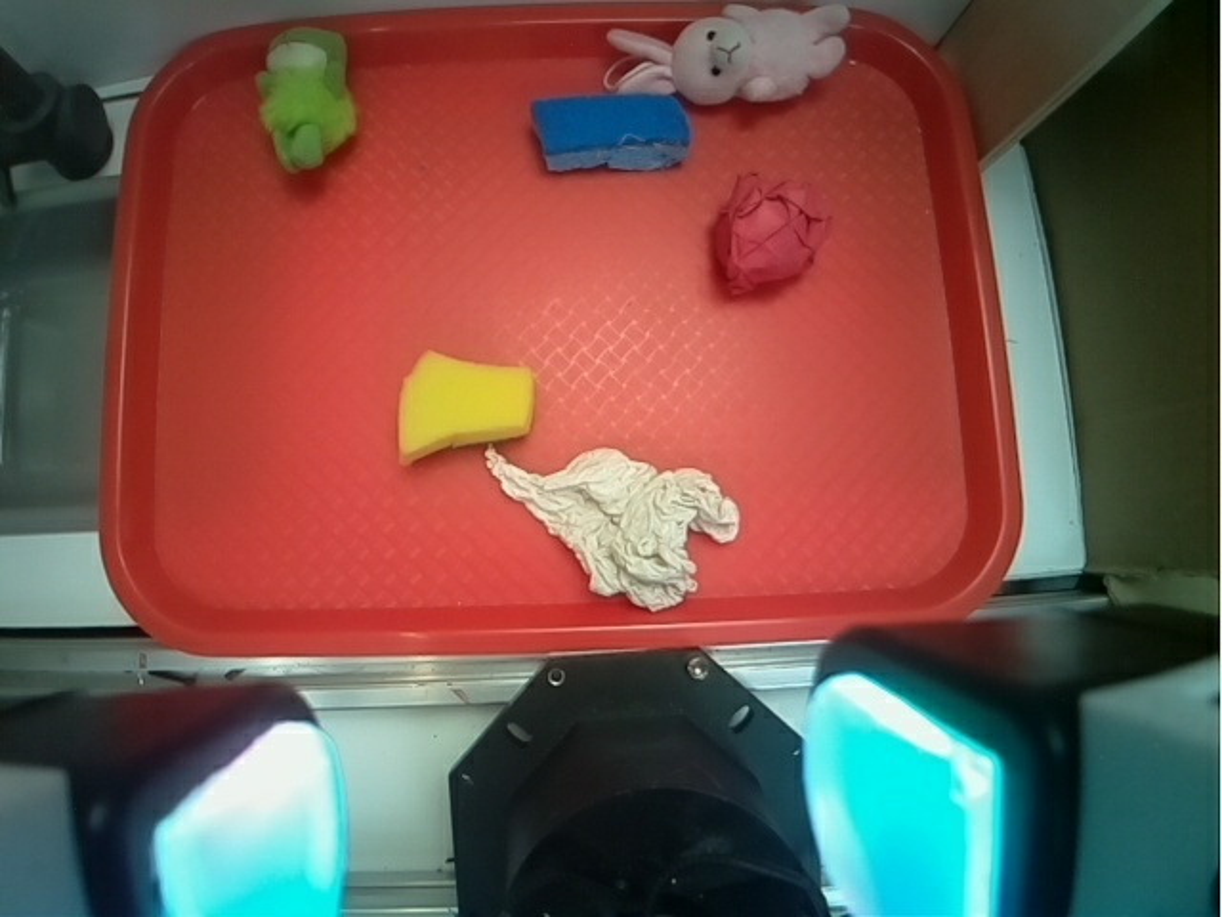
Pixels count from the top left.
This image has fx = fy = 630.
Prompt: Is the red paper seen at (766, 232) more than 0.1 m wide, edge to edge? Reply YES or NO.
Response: NO

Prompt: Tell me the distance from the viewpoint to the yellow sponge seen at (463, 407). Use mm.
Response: 284 mm

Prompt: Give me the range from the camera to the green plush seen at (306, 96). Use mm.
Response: 282 mm

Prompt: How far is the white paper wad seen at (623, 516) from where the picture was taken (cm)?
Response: 28.6 cm

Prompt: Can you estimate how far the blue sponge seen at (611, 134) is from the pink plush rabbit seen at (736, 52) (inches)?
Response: 2.8 in

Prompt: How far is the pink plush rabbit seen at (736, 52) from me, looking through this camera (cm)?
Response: 28.7 cm

